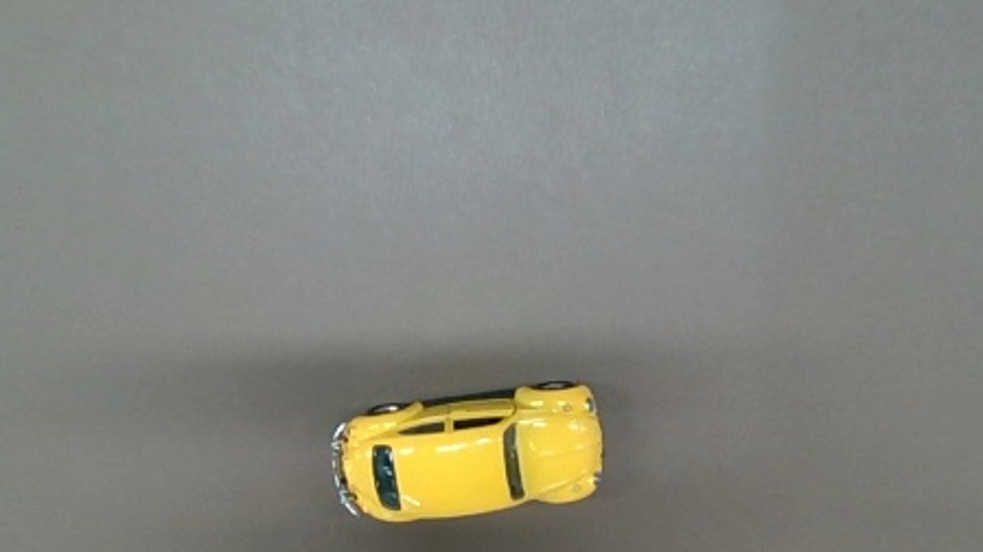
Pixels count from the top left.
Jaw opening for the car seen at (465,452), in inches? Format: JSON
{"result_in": 1.8}

